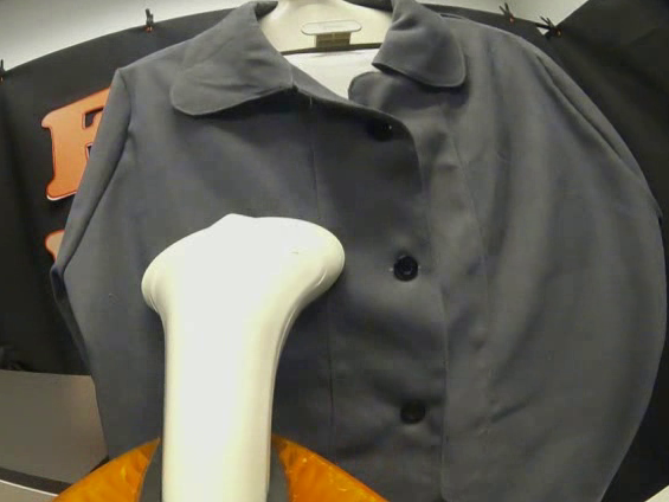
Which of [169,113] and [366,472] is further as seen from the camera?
[169,113]

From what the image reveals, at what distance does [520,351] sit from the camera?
23.5 centimetres

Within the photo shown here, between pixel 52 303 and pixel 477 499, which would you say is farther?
pixel 52 303

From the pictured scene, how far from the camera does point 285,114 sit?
0.249 metres

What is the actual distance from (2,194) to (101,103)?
0.456m

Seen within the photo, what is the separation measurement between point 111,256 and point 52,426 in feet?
0.774

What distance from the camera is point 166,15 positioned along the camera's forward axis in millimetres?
1056

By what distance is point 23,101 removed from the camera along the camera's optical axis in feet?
2.956

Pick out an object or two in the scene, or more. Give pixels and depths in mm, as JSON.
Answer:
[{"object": "white garment steamer", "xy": [222, 409], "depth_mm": 99}, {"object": "grey shirt", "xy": [488, 288], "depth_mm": 242}]

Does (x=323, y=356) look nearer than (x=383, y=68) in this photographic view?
Yes

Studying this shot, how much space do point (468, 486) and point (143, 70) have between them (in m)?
0.462

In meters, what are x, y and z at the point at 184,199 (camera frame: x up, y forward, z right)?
(0.041, 0.242, -0.098)

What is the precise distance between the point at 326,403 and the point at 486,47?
0.359 metres

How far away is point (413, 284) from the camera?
235 mm

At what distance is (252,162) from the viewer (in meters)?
0.245

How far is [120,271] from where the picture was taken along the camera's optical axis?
224 mm

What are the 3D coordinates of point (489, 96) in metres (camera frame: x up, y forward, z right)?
(0.139, 0.273, 0.135)

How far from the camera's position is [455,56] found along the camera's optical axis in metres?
0.274
